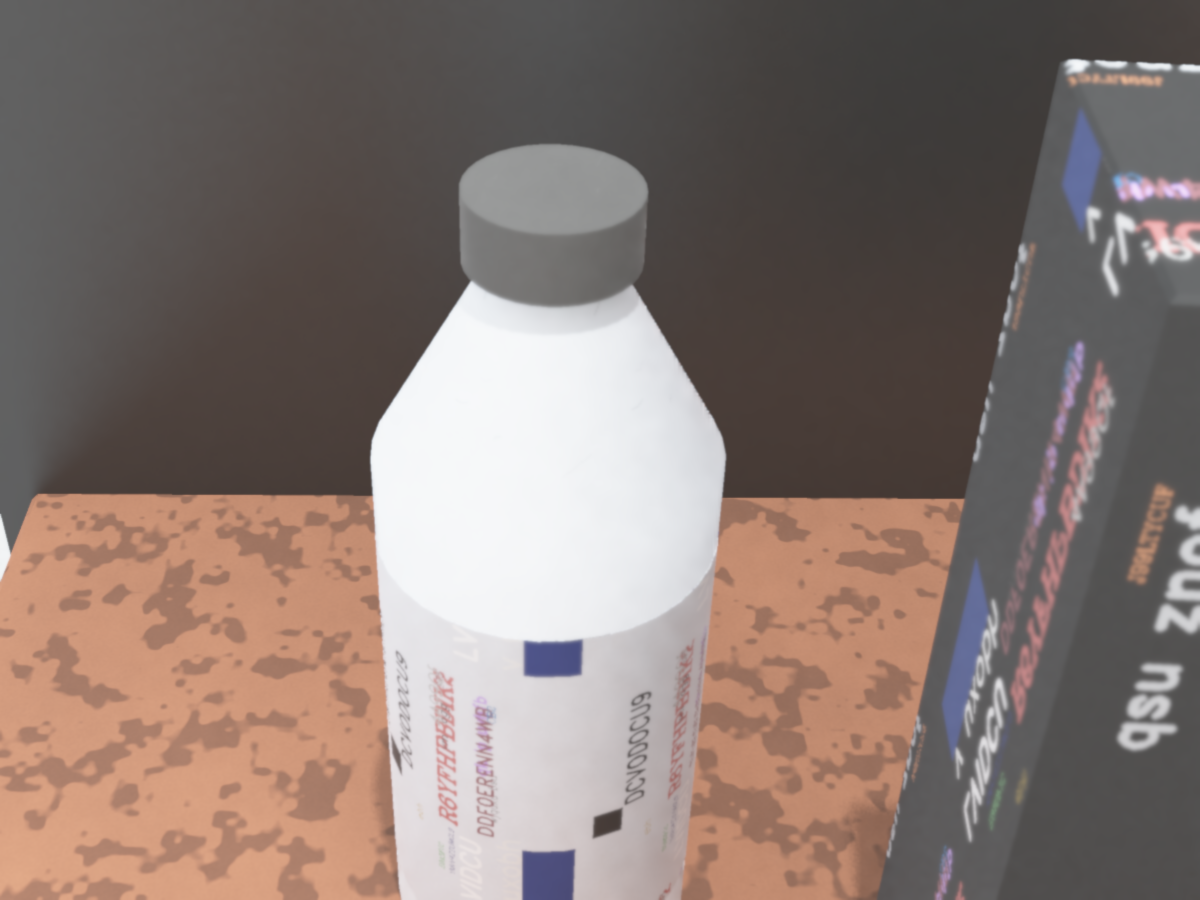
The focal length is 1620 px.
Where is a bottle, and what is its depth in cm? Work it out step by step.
Position in the image: (546, 555)
Endpoints: (375, 522), (718, 522)
Size in the image = 718 - 375 = 343 px
Actual size ~ 6.0 cm
Distance = focal length * actual size / size in the image = 1620 * 6.0 / 343 = 28.3 cm
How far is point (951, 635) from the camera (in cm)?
27.0
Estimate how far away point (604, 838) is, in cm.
31.0
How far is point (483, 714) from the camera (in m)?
0.288
